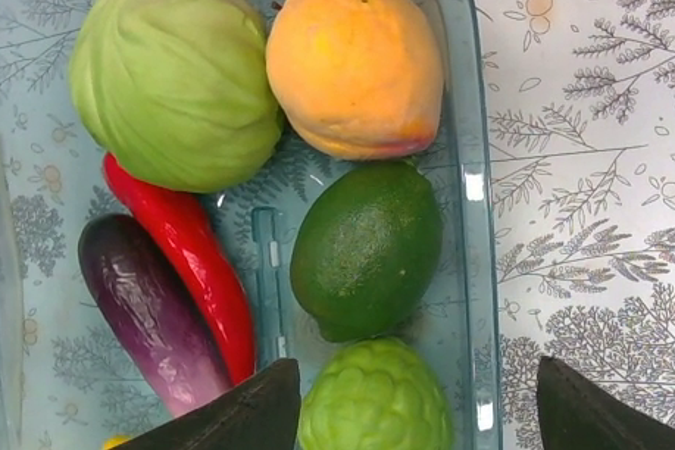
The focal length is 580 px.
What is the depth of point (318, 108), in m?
0.238
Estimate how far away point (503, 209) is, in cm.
30.1
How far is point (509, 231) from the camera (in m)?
0.302
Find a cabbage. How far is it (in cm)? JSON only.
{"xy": [168, 81], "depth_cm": 23.3}
